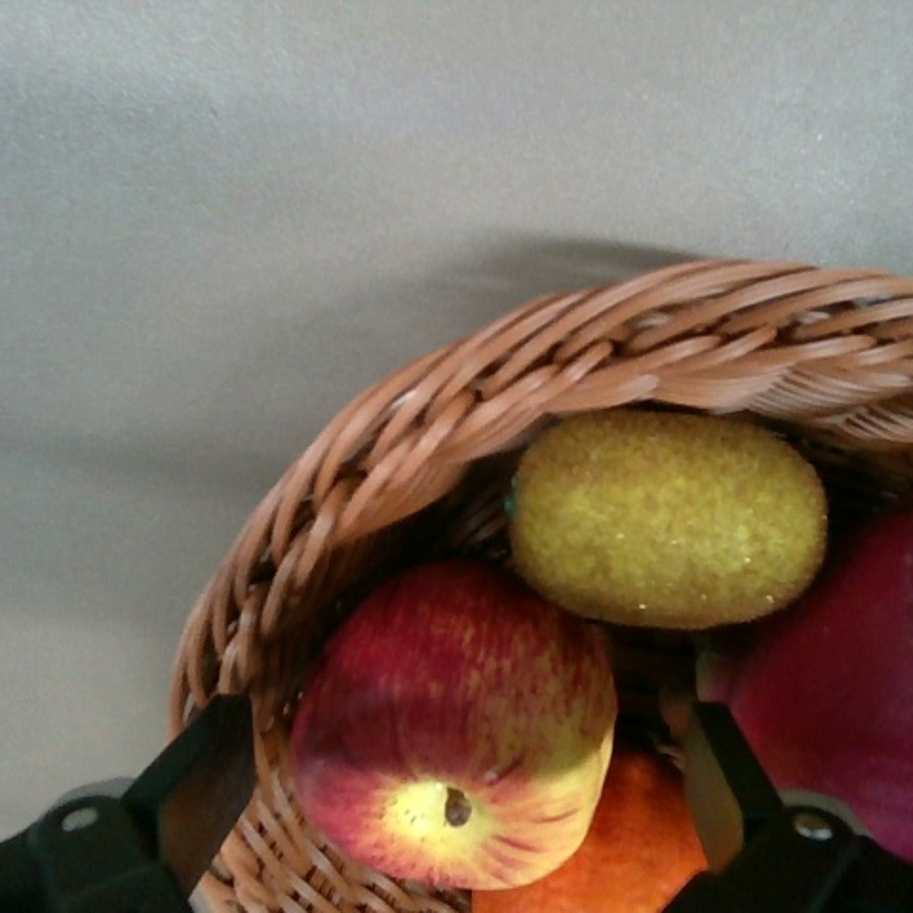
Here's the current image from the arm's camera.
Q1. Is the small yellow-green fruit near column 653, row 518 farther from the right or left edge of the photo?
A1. left

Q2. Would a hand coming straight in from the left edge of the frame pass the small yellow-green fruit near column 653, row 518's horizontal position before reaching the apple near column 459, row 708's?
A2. no

